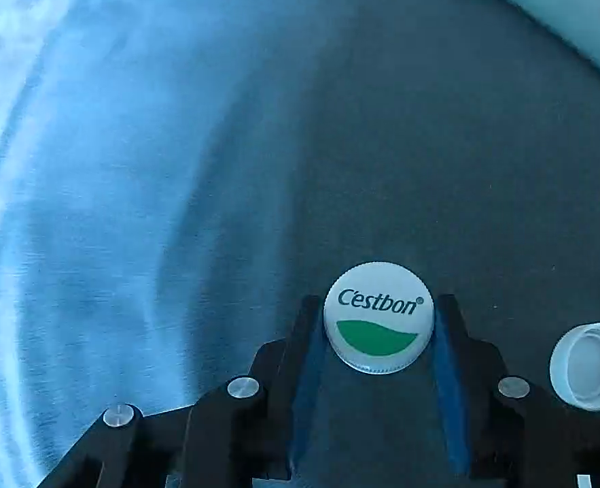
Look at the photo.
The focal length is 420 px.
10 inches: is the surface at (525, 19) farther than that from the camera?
no

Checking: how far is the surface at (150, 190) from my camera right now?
approx. 6.0 inches

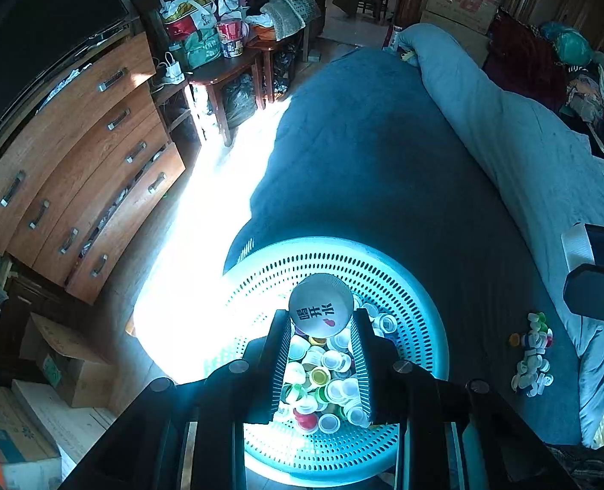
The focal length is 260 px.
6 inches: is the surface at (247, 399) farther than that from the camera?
no

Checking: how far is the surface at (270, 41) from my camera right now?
approx. 41.3 inches

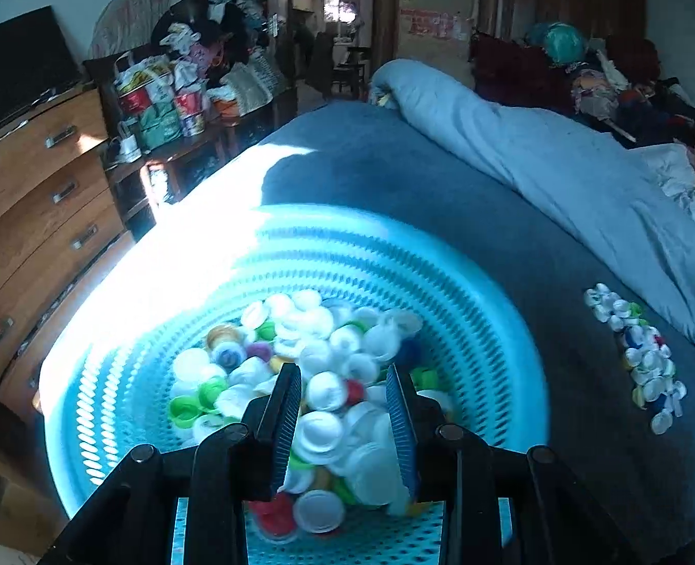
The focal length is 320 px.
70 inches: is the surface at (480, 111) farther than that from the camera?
no

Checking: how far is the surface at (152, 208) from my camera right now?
approx. 38.9 inches

